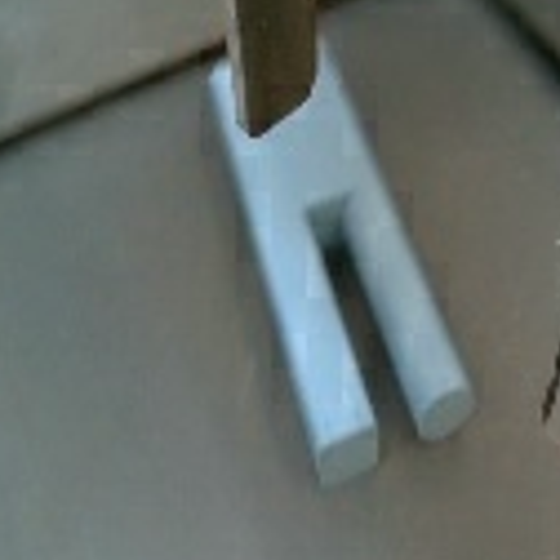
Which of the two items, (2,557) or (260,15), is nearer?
(260,15)

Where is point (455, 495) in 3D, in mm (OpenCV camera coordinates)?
(56, 51, 212)

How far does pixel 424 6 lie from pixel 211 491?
0.22m

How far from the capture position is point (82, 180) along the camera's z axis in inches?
12.06

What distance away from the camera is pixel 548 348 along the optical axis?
0.24 m

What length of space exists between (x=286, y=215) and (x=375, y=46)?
113 mm

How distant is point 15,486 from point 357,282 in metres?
0.13

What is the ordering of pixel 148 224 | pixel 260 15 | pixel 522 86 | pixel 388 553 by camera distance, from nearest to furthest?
pixel 260 15 → pixel 388 553 → pixel 148 224 → pixel 522 86

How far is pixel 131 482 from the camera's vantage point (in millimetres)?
228

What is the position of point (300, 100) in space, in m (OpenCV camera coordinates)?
(0.005, -0.033, 0.177)

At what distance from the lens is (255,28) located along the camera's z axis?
0.536ft

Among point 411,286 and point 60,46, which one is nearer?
point 411,286

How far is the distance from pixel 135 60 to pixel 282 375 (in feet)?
0.47

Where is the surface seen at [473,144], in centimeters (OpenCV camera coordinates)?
(8.3, -4.3, 29.5)

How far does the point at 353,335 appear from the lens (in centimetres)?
24.9

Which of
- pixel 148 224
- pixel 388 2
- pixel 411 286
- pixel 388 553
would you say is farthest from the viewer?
pixel 388 2

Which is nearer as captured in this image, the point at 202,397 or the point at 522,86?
the point at 202,397

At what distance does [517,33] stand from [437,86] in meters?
0.05

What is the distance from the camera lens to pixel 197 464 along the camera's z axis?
229mm

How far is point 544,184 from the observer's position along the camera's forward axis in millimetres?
279

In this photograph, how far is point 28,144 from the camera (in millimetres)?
321

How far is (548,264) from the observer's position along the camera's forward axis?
257mm

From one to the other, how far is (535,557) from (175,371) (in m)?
0.13
